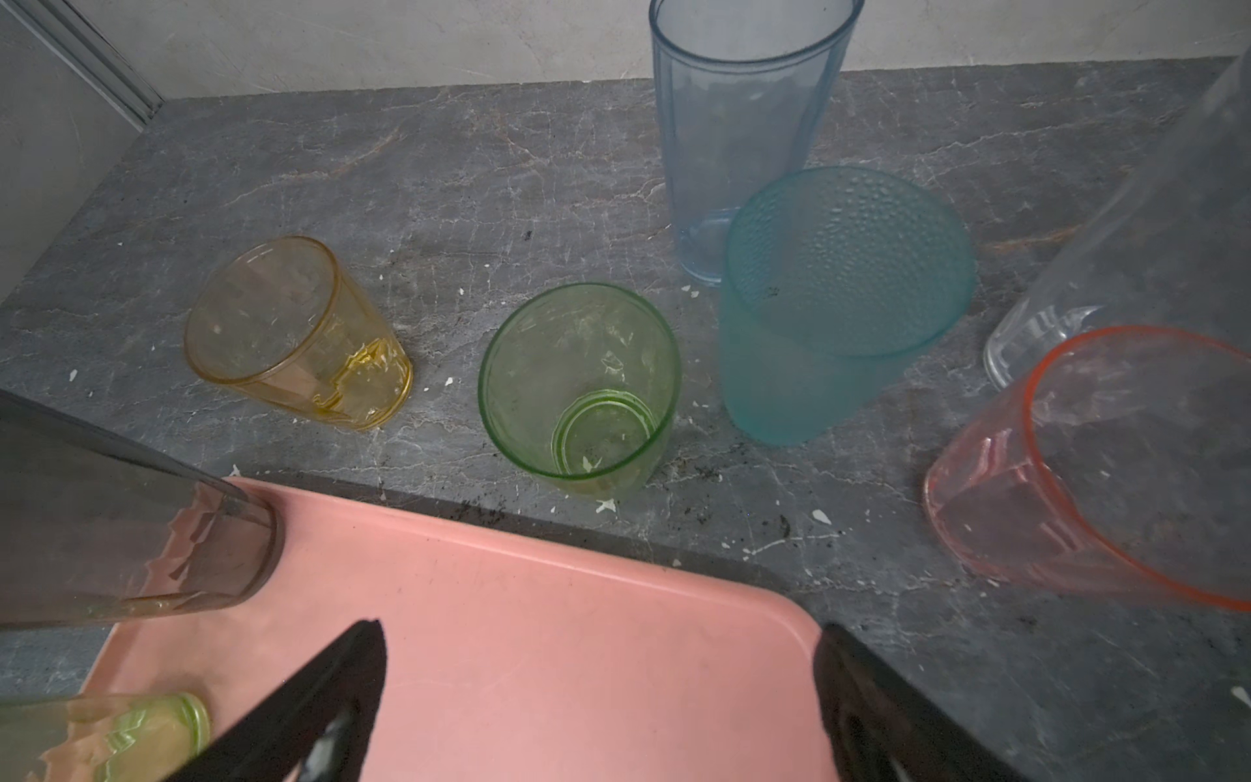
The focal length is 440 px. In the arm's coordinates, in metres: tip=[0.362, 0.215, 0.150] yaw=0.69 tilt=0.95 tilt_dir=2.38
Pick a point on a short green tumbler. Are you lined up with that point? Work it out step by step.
Short green tumbler: at (597, 444)
Going straight down, the gripper lands at: (637, 633)
Gap right in the image: about -0.020 m
Gap up in the image: about 0.093 m
Image right, in the arm's axes = (cos(yaw), sin(yaw)) = (cos(0.69), sin(0.69)) = (0.771, 0.637)
Image up, in the arm's axes = (-sin(yaw), cos(yaw)) = (-0.637, 0.771)
Move = gap right * image right + gap up * image up = -0.020 * (0.771, 0.637) + 0.093 * (-0.637, 0.771) = (-0.075, 0.059) m
Goal = tip + move = (0.362, 0.215) + (-0.075, 0.059) = (0.287, 0.274) m
Length of the move = sqrt((-0.075)^2 + 0.059^2) = 0.095 m
Lined up (within 0.02 m)? 0.095 >= 0.02, so no
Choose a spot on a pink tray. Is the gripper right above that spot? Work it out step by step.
Pink tray: at (575, 663)
Going straight down, the gripper lands at: (637, 633)
Gap right in the image: about -0.032 m
Gap up in the image: about -0.012 m
Image right, in the arm's axes = (cos(yaw), sin(yaw)) = (cos(0.69), sin(0.69)) = (0.771, 0.637)
Image up, in the arm's axes = (-sin(yaw), cos(yaw)) = (-0.637, 0.771)
Move = gap right * image right + gap up * image up = -0.032 * (0.771, 0.637) + (-0.012) * (-0.637, 0.771) = (-0.017, -0.030) m
Goal = tip + move = (0.362, 0.215) + (-0.017, -0.030) = (0.345, 0.185) m
Length of the move = sqrt((-0.017)^2 + (-0.030)^2) = 0.034 m
Lined up (within 0.02 m)? 0.034 >= 0.02, so no
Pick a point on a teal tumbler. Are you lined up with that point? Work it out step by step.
Teal tumbler: at (853, 221)
Going straight down, the gripper lands at: (637, 633)
Gap right in the image: about 0.101 m
Gap up in the image: about 0.140 m
Image right, in the arm's axes = (cos(yaw), sin(yaw)) = (cos(0.69), sin(0.69)) = (0.771, 0.637)
Image up, in the arm's axes = (-sin(yaw), cos(yaw)) = (-0.637, 0.771)
Move = gap right * image right + gap up * image up = 0.101 * (0.771, 0.637) + 0.140 * (-0.637, 0.771) = (-0.011, 0.172) m
Goal = tip + move = (0.362, 0.215) + (-0.011, 0.172) = (0.351, 0.387) m
Length of the move = sqrt((-0.011)^2 + 0.172^2) = 0.172 m
Lined up (within 0.02 m)? 0.172 >= 0.02, so no
